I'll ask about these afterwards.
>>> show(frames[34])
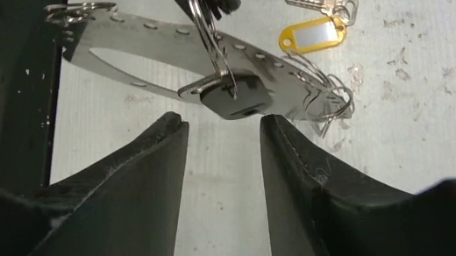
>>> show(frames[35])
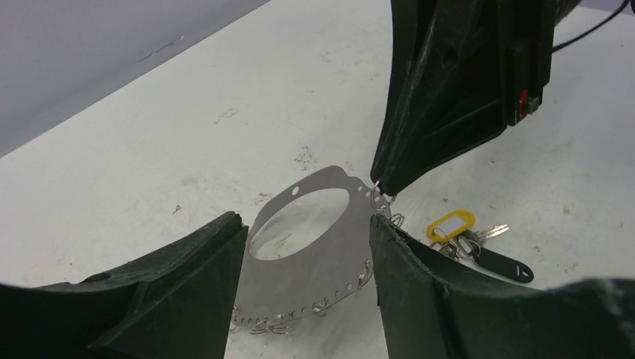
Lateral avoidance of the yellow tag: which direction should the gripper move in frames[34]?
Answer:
left
